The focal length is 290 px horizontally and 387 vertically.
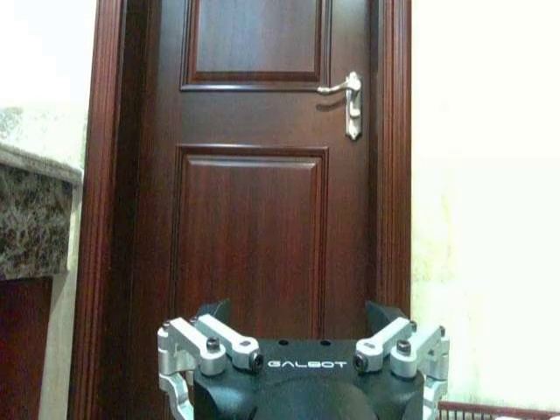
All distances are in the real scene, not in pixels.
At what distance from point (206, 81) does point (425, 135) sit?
605 millimetres

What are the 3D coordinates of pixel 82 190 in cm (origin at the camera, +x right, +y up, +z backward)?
(-51.5, 4.8, -72.3)

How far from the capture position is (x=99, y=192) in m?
0.721

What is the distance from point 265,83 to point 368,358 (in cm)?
77.2

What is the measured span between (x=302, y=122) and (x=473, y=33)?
44.5cm

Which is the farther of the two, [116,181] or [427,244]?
[116,181]

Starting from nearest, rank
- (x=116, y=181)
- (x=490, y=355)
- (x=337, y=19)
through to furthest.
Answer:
(x=490, y=355)
(x=116, y=181)
(x=337, y=19)

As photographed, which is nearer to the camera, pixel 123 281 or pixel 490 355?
pixel 490 355

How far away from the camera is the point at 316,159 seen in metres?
0.787

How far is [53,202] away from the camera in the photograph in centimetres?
66.5

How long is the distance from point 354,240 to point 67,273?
29.30 inches

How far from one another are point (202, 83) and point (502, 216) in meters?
0.815

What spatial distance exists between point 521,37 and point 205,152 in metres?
0.823

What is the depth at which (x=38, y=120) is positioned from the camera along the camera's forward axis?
2.488 ft

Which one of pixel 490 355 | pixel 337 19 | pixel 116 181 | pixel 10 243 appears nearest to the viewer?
pixel 10 243

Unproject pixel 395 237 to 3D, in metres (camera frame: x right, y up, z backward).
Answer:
(0.255, -0.038, -0.641)

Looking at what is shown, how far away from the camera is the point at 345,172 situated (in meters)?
0.778

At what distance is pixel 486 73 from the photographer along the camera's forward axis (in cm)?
66.7

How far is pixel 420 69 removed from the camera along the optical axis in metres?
0.681

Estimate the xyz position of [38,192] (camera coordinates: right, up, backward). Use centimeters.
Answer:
(-54.6, 3.9, -62.8)

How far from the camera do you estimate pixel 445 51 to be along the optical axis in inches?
26.74

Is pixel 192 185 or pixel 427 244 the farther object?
pixel 192 185

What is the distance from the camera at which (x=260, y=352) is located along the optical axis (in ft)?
0.431
